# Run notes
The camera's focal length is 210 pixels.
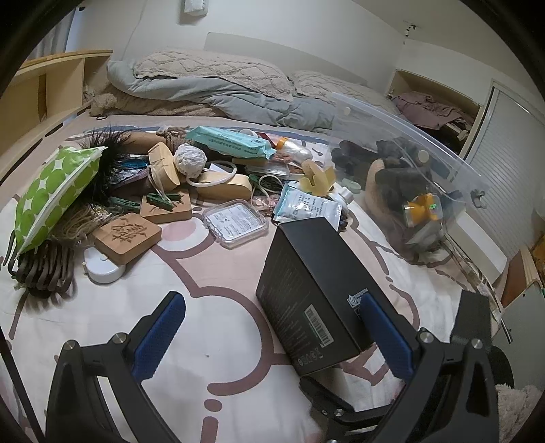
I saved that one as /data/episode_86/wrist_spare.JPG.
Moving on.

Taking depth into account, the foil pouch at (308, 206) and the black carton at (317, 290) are 20.6 centimeters apart.
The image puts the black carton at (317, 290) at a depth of 11.8 centimeters.
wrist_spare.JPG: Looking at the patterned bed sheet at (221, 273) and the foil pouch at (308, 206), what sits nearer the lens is the patterned bed sheet.
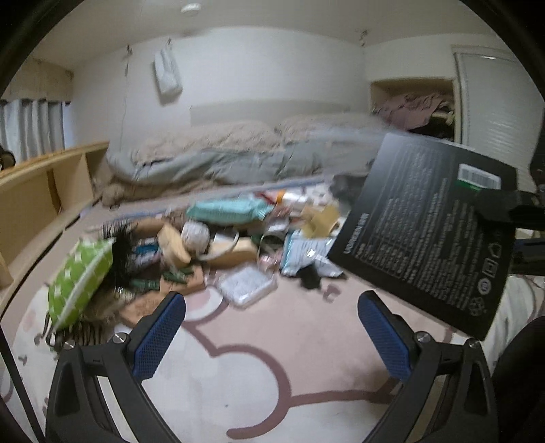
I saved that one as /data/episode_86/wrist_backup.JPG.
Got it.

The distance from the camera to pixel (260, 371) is 16.8 centimeters.
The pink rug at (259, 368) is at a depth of 17.2 centimeters.
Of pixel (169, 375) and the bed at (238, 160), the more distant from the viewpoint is the bed at (238, 160).
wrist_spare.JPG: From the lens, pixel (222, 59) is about 64.4 centimeters away.
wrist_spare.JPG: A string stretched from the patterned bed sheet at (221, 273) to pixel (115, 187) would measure 21.4 centimeters.
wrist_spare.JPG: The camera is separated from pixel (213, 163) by 32.5 centimeters.
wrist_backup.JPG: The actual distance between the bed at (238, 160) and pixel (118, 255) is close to 65.2 centimeters.
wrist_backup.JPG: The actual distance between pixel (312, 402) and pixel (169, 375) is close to 14.1 centimeters.
